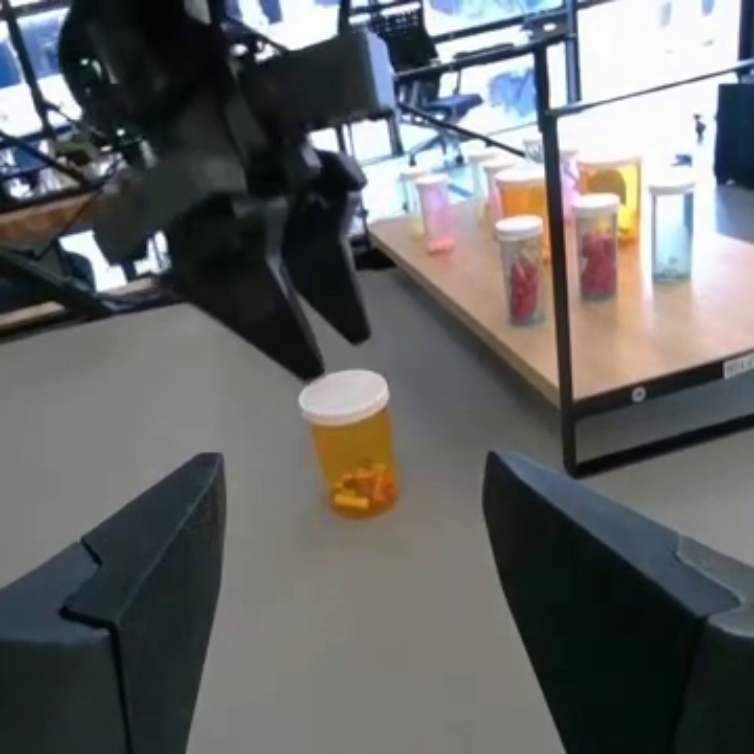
Measure the width of the orange medicine bottle near <352, 451> from the image. Reply in plain English. Approximately 1.5 inches.
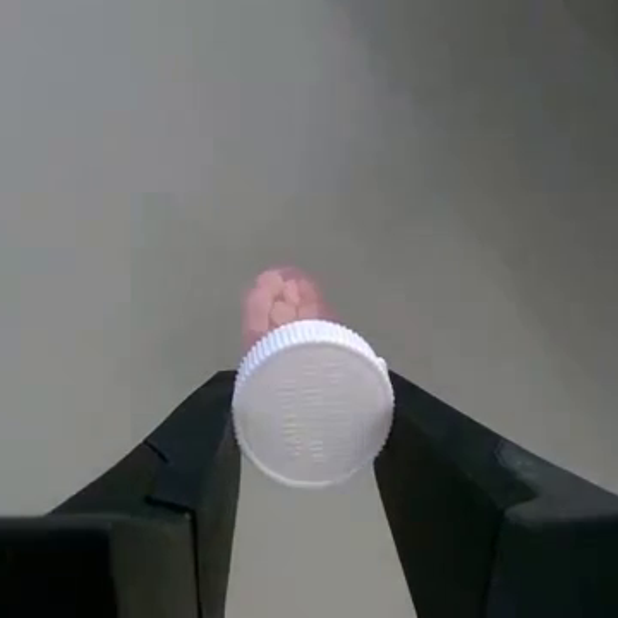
Measure the width of the white cap near <313, 405> from the image. Reply in plain English. Approximately 0.9 inches.
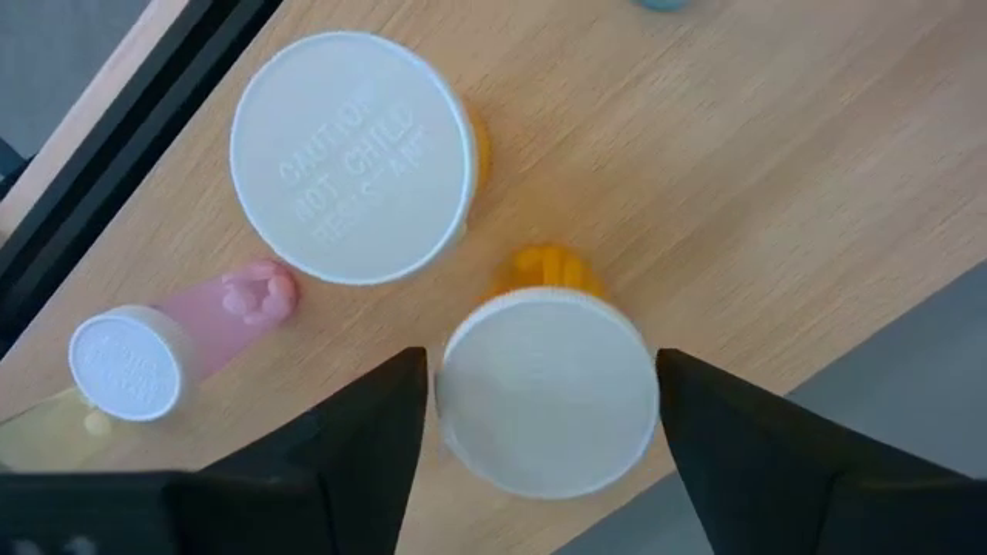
Measure the width of the upright orange bottle near <543, 387> from the image. Reply in plain English. Approximately 1.8 inches.
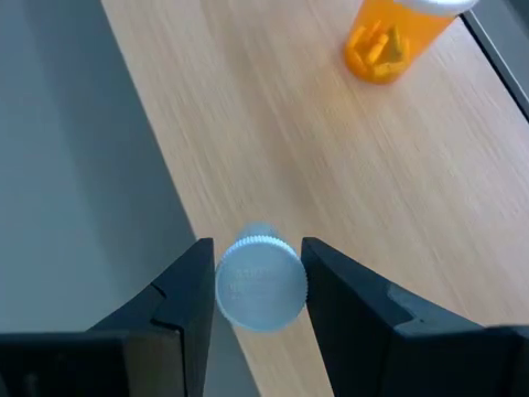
Measure the width of the small bottle near <259, 280> from the image. Reply in plain English. Approximately 1.0 inches.
